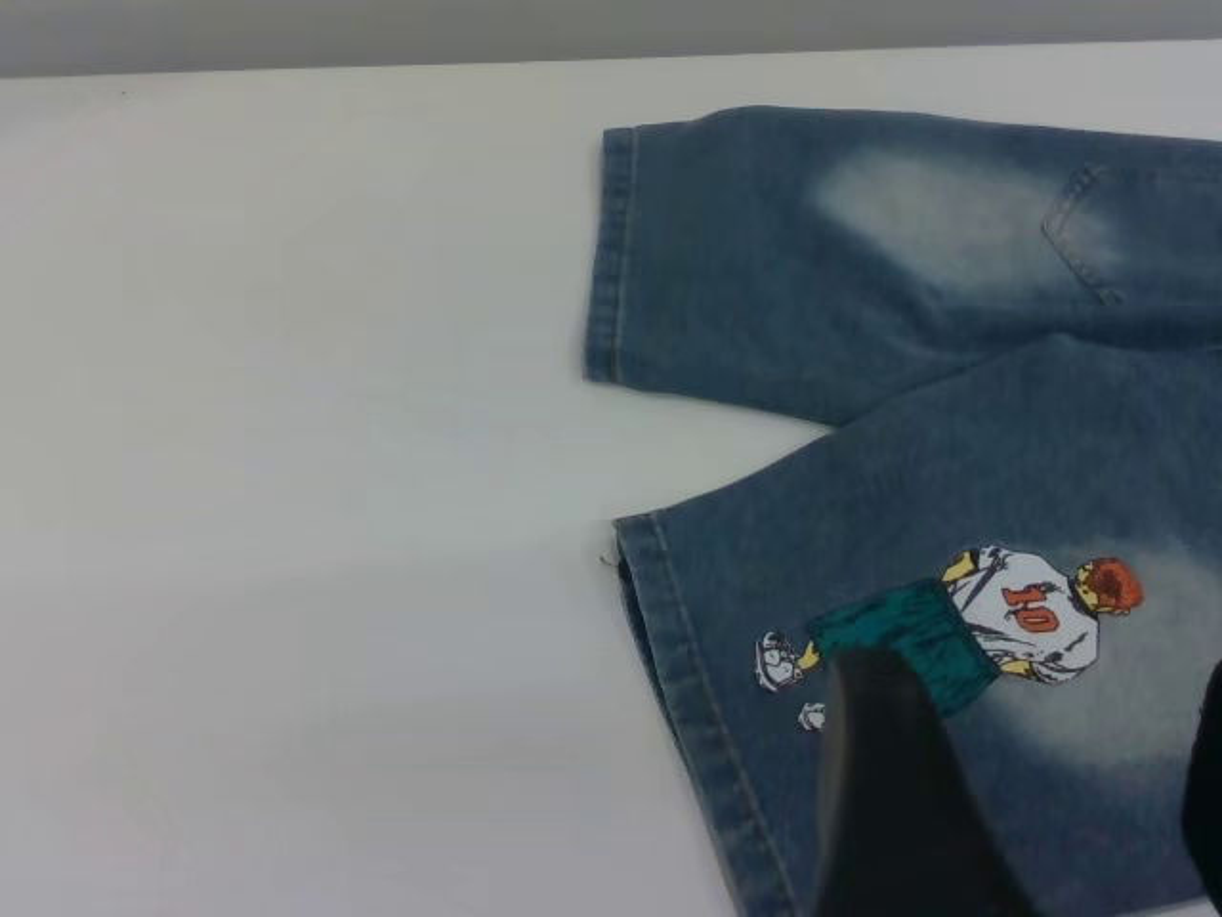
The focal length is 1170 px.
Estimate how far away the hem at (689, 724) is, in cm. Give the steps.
Actual span ≈ 1.9 cm
Opposite edges: (671, 731), (718, 714)
Span in the image = √((718 − 671)² + (731 − 714)²) = 50 px
Distance from the camera = focal length × actual span ÷ span in the image = 1170 × 1.9 ÷ 50 = 44.5 cm
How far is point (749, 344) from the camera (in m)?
0.561
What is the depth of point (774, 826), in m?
0.414
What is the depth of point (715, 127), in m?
0.652
